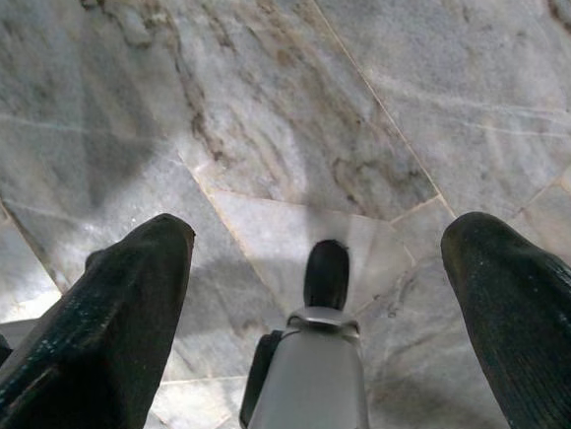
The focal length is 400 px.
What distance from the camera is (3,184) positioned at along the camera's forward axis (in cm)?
67.9

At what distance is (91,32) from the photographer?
0.65 meters

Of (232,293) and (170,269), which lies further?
(232,293)

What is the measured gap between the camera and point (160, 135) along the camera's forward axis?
654mm

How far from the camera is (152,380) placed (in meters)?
0.07

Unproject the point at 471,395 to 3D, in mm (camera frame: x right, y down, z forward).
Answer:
(306, 299, 637)

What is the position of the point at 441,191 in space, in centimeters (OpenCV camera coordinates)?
(25.0, -3.5, 62.6)

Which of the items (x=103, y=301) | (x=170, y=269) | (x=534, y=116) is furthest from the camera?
(x=534, y=116)

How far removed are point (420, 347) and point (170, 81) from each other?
23.47 inches

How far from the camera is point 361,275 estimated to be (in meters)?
0.64

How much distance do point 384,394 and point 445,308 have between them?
17.7 cm

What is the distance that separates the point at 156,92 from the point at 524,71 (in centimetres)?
58.5

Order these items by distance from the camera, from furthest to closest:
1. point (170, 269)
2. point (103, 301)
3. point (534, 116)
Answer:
point (534, 116), point (170, 269), point (103, 301)

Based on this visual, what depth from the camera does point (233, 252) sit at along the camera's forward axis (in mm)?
654

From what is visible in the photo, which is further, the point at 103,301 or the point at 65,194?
the point at 65,194

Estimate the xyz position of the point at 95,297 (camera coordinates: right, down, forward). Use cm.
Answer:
(-3.0, 1.3, 6.4)

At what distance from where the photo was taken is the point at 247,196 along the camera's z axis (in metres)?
0.65

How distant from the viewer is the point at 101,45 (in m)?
0.65

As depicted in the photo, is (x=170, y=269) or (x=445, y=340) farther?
(x=445, y=340)

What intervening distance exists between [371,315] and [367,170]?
236 mm

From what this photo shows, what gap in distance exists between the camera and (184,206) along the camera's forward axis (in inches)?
25.89

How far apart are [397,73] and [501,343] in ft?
2.02

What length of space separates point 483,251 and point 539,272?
0.01 metres
